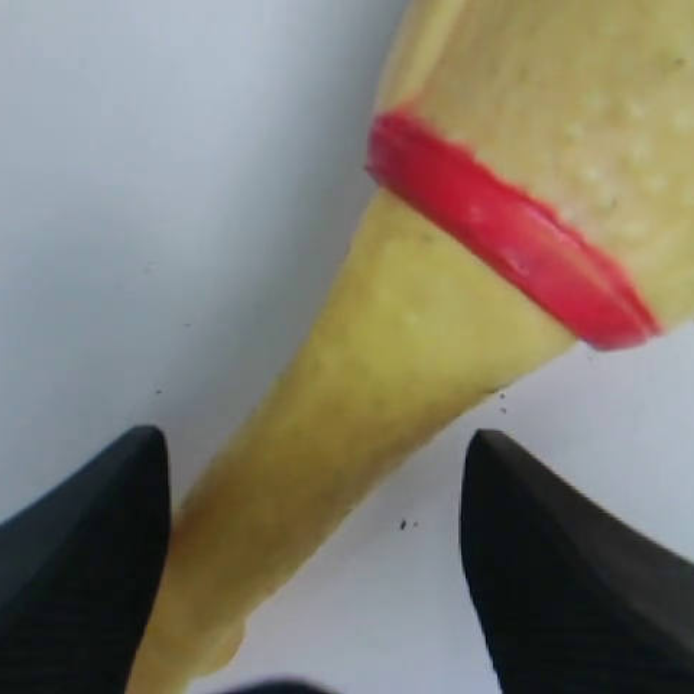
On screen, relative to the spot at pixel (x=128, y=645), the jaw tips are higher.
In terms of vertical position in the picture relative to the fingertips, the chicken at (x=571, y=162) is further up.
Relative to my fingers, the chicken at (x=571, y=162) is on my right.
